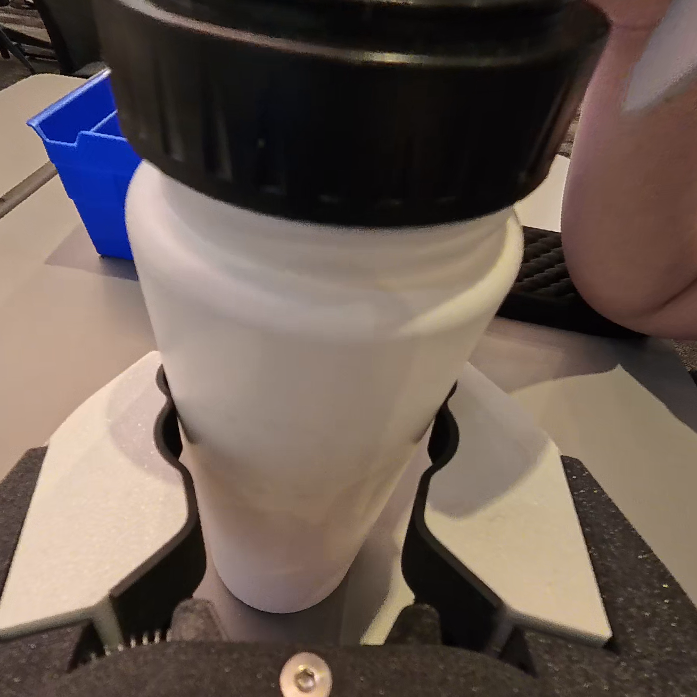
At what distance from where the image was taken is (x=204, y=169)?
0.161 ft

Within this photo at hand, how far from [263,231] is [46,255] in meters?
0.372

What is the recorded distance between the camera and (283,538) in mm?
111

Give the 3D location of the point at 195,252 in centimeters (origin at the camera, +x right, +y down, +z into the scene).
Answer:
(-2.1, -1.3, 5.9)

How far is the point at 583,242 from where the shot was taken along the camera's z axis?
0.291 metres

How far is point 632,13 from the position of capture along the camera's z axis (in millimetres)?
157

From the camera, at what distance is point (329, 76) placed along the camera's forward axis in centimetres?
4.2

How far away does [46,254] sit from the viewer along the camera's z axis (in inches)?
13.24

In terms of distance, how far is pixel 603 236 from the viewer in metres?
0.280

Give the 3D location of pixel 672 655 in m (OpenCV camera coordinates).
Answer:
(0.042, 0.041, 0.057)

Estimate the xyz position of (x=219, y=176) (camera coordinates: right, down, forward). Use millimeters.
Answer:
(-15, -19, 49)

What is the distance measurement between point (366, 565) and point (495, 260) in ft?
0.613

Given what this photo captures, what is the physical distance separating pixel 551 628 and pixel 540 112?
0.065 meters

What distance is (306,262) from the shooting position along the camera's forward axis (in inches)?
2.18

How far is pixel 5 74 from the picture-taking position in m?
2.382
